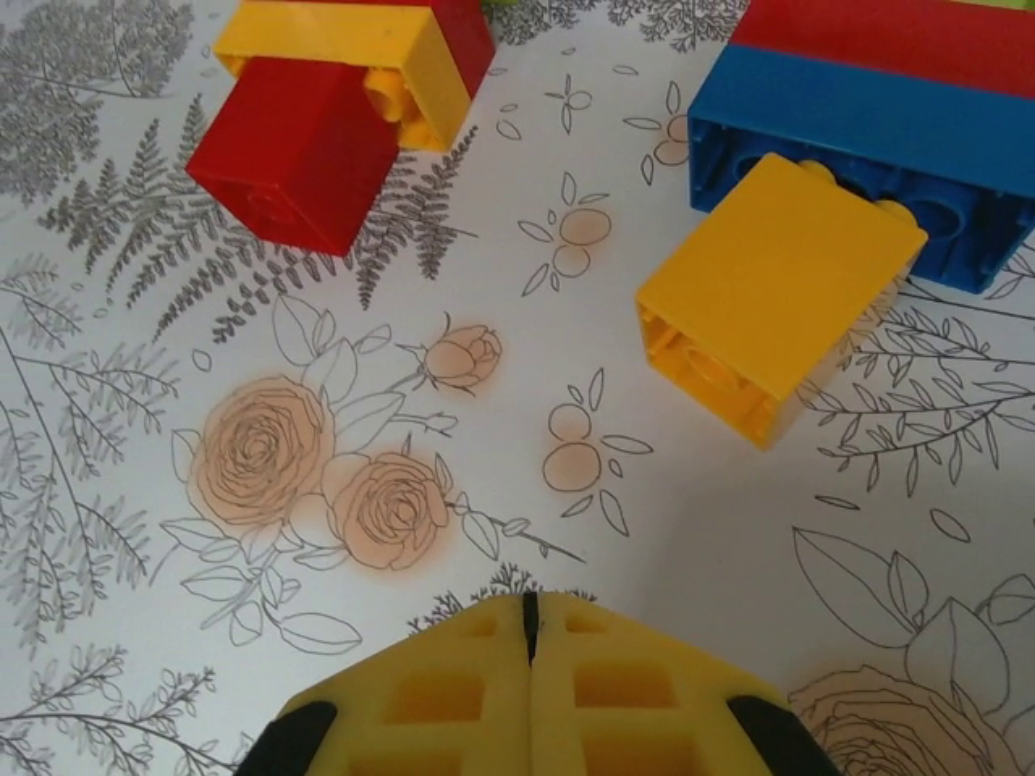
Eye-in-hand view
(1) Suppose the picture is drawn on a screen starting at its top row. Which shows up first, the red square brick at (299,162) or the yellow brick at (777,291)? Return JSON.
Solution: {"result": "the red square brick"}
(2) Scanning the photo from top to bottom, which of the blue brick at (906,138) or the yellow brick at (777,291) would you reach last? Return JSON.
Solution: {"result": "the yellow brick"}
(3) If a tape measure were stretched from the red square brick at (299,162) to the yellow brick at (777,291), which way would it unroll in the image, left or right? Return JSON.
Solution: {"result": "right"}
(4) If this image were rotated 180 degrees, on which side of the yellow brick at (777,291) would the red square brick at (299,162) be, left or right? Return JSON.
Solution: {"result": "right"}
